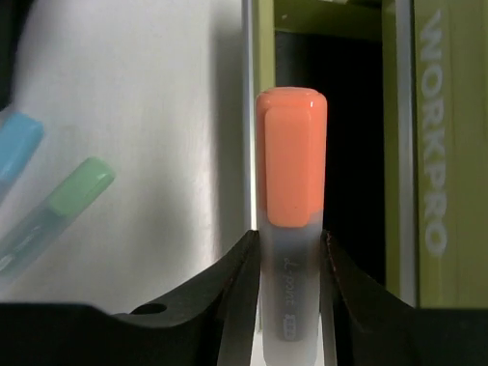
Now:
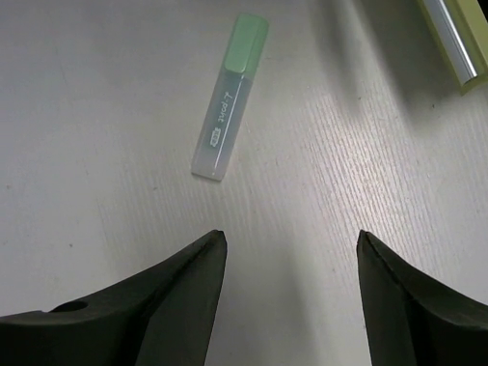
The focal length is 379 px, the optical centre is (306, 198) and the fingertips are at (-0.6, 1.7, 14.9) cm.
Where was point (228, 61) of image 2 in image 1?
[54, 199]
